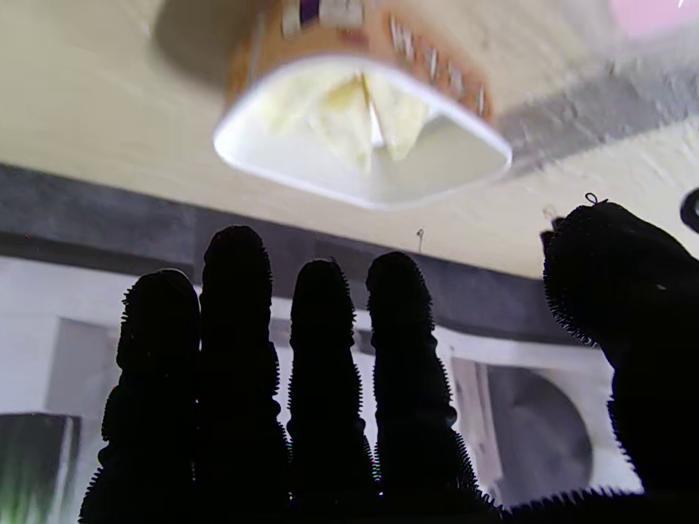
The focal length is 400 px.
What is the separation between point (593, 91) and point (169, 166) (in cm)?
33.9

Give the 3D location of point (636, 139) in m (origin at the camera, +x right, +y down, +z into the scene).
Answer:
(0.229, -0.098, 0.323)

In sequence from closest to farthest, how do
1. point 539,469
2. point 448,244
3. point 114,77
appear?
point 114,77 → point 448,244 → point 539,469

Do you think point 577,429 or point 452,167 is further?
point 577,429

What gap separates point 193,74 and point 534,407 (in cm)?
88.4

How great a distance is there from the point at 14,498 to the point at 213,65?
34.7 centimetres

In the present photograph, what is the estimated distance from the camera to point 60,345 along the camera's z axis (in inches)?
13.08

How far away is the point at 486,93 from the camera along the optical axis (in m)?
0.243

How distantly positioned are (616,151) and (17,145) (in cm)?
50.3

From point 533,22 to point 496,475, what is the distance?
2.521 feet

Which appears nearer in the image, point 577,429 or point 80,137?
point 80,137

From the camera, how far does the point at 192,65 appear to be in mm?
230

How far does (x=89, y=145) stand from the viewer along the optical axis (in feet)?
1.045

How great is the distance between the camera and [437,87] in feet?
0.617

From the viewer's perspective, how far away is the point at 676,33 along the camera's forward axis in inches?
8.33

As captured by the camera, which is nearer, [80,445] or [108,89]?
[108,89]

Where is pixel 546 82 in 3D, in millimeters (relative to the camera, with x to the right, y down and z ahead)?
(123, -112, 252)

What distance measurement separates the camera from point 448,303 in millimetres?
740

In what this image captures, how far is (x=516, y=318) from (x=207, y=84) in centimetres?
82.7

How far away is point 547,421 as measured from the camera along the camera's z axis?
33.55 inches

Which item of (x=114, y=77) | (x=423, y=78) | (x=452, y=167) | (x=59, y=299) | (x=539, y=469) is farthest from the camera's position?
(x=539, y=469)

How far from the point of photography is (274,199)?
0.449m

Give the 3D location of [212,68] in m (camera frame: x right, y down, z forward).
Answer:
(-0.081, -0.114, 0.233)
